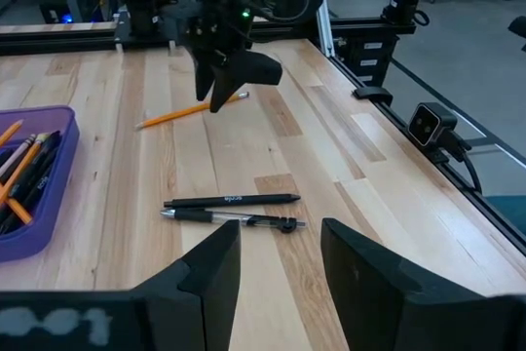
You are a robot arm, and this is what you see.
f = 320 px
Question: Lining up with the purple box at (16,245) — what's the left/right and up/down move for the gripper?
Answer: Left by 8.4 inches, down by 3.5 inches

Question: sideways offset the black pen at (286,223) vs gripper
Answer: Right by 0.8 inches

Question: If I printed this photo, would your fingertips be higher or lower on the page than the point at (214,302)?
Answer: Higher

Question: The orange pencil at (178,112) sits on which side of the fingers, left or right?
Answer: Left

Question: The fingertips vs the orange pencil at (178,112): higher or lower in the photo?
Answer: Lower

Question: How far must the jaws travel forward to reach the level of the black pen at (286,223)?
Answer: 7.2 inches

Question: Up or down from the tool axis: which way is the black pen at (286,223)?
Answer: Down

